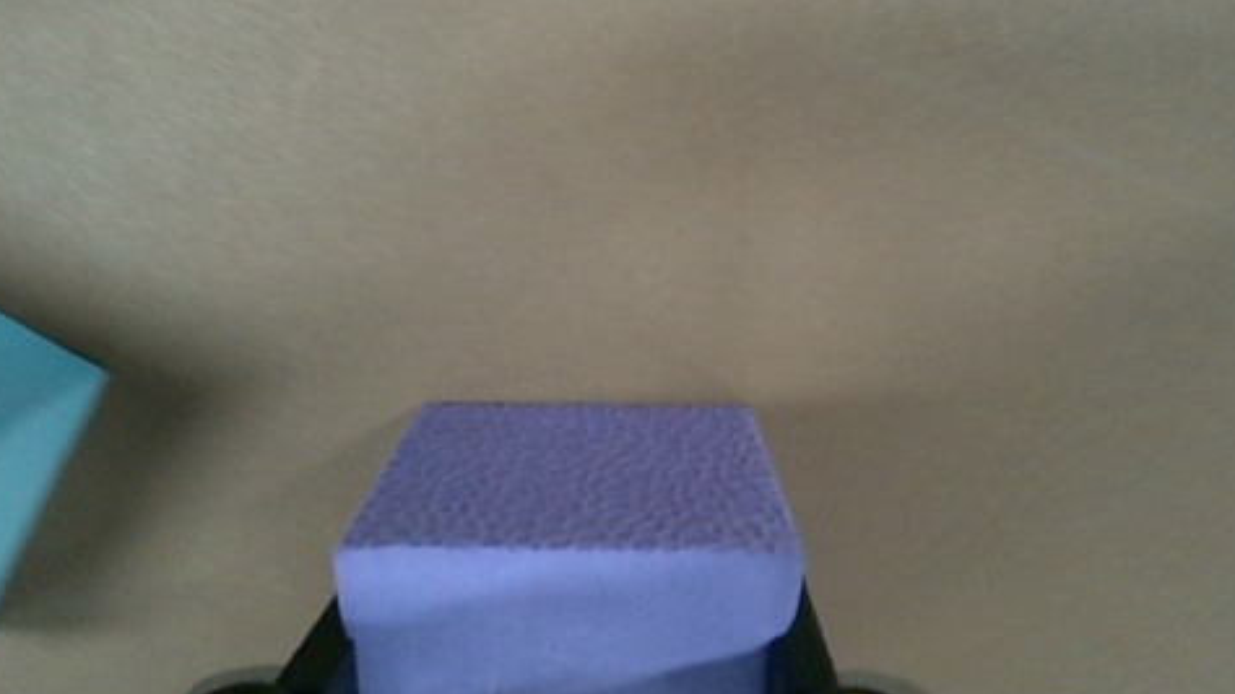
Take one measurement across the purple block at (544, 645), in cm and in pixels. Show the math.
Real span ~ 5.3 cm
Opposite edges: (357, 645), (765, 645)
Span in pixels = 765 - 357 = 408 px
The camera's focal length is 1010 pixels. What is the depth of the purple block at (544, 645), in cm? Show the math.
Distance = focal length * real span / span in pixels = 1010 * 5.3 / 408 = 13.1 cm
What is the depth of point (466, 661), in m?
0.130
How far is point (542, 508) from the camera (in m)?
0.140
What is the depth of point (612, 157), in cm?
17.6
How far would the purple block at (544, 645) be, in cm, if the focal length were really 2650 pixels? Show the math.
Distance = focal length * real span / span in pixels = 2650 * 5.3 / 408 = 34.4 cm
